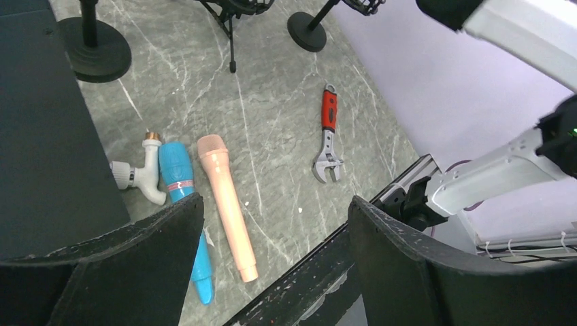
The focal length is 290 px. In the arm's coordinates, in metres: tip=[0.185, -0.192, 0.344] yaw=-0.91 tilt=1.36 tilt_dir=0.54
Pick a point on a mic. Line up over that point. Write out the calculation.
Mic: pixel (213, 152)
Going straight down, the gripper lands at: (164, 263)
Offset right in the image ≈ 0.033 m
Offset up in the image ≈ 0.162 m
Image right, in the arm's axes = (cos(yaw), sin(yaw)) = (cos(-0.91), sin(-0.91)) = (0.614, -0.790)
Image up, in the arm's axes = (-sin(yaw), cos(yaw)) = (0.790, 0.614)
Move = offset right × image right + offset up × image up = 0.033 × (0.614, -0.790) + 0.162 × (0.790, 0.614) = (0.148, 0.073) m
Goal = tip + move = (0.185, -0.192) + (0.148, 0.073) = (0.333, -0.119) m
Distance to move = √(0.148² + 0.073²) = 0.165 m
Already lined up (within 0.02 m)? 0.165 ≥ 0.02, so no
